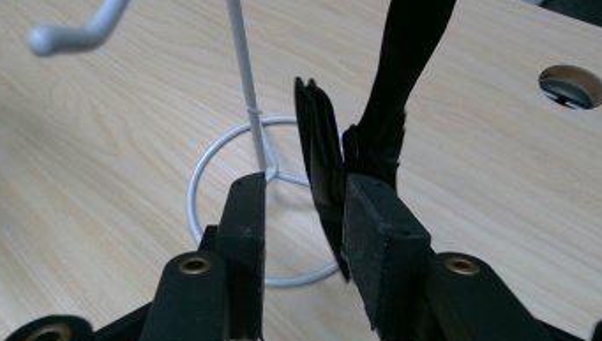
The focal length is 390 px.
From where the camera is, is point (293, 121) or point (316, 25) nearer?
point (293, 121)

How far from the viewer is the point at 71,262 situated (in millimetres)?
255

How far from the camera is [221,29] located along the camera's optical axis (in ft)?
1.25

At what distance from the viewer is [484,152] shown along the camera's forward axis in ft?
0.97

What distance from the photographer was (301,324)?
232 millimetres

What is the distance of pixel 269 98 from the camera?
1.090 ft

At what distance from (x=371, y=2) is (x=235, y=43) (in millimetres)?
270

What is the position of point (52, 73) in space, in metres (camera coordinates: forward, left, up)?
(0.357, 0.242, 0.095)

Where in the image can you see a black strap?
[406,68]

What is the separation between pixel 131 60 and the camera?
36.2 cm

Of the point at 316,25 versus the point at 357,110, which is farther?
the point at 316,25

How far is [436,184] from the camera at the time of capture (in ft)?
0.93

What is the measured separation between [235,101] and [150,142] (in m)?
0.08

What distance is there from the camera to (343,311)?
0.773ft

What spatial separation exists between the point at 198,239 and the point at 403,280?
0.20 m

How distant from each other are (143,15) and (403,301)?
0.42m

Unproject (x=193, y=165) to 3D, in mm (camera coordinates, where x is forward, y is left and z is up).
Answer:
(296, 85, 4)

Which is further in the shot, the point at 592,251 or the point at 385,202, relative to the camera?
the point at 592,251
